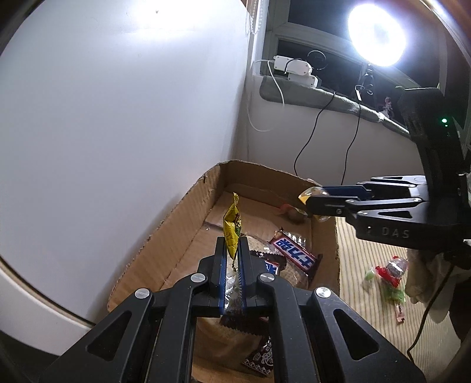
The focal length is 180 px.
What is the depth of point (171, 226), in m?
0.176
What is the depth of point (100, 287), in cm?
11.4
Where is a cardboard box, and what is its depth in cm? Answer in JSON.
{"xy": [170, 254], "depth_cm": 17.8}
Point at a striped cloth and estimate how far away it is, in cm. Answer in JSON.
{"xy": [367, 302], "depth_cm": 16.0}
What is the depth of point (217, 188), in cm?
27.4
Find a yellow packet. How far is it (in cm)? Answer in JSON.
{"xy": [231, 221], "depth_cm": 11.3}
